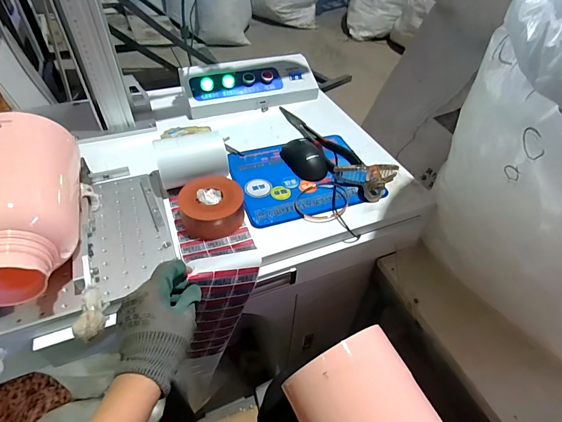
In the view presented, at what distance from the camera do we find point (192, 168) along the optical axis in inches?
21.45

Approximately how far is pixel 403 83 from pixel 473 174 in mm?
609

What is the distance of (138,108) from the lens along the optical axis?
726 millimetres

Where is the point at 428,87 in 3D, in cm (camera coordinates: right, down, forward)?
(38.0, -31.8, 85.4)

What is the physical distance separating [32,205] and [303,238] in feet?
1.152

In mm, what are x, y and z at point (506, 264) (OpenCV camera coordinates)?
(296, 70, 436)

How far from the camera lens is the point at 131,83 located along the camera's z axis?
688mm

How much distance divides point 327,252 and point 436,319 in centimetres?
21.2

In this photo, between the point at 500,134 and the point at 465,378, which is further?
the point at 465,378

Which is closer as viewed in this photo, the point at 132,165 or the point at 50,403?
the point at 132,165

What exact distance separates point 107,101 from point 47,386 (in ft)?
2.144

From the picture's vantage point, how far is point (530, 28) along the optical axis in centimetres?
30.4

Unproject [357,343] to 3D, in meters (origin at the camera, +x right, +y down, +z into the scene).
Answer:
(0.086, 0.148, 0.373)

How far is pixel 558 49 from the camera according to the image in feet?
0.913

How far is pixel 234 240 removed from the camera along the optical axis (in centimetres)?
49.9

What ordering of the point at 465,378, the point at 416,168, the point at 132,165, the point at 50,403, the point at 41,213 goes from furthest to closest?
the point at 416,168 → the point at 50,403 → the point at 132,165 → the point at 465,378 → the point at 41,213

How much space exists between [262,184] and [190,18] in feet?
8.110

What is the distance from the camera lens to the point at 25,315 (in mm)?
393

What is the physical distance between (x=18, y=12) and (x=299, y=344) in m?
1.990

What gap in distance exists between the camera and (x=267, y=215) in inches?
21.01

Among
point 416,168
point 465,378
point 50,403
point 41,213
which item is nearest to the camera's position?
point 41,213

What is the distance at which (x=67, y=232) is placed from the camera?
398mm
